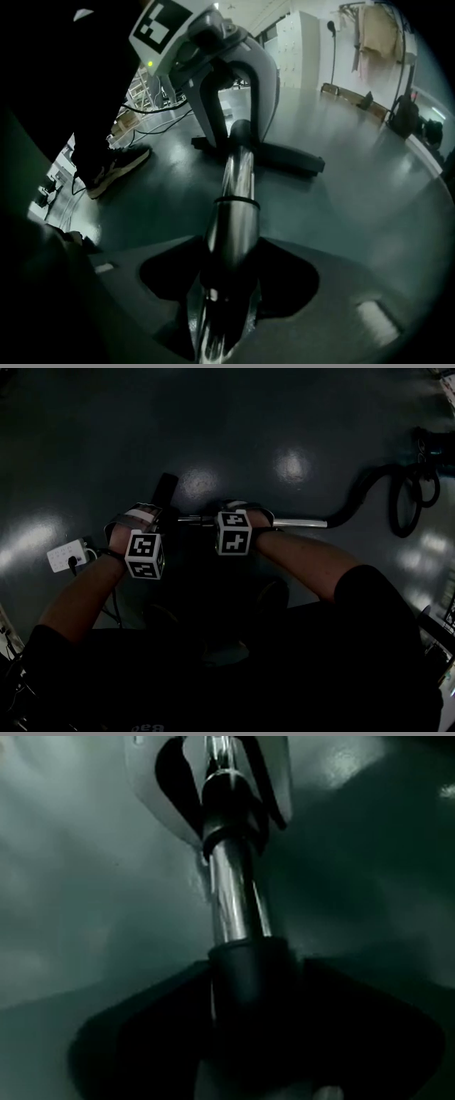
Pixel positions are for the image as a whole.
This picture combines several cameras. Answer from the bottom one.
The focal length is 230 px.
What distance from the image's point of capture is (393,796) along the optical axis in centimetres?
19.2

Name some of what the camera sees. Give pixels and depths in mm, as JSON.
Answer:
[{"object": "tube", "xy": [233, 900], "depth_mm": 124}]

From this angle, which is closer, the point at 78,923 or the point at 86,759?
the point at 78,923

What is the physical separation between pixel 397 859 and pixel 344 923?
3.20 inches

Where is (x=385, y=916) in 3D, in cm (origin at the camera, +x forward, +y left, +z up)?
(17.0, -12.7, -0.5)

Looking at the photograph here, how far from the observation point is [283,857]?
208mm

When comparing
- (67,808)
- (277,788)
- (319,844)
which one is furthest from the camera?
(67,808)

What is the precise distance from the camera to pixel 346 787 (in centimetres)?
21.0

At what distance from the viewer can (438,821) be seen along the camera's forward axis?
171 millimetres

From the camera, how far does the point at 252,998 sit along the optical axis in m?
0.11

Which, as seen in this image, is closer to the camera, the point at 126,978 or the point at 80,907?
the point at 126,978

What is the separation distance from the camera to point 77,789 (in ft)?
1.06

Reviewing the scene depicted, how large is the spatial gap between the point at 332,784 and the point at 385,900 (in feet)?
0.47

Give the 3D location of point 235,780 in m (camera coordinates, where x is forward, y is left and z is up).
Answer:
(0.160, -0.004, 0.104)

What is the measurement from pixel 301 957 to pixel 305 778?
19.6cm

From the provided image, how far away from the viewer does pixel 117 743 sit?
1.131 feet

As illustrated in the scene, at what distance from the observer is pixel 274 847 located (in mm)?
213

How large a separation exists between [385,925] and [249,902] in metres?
0.12
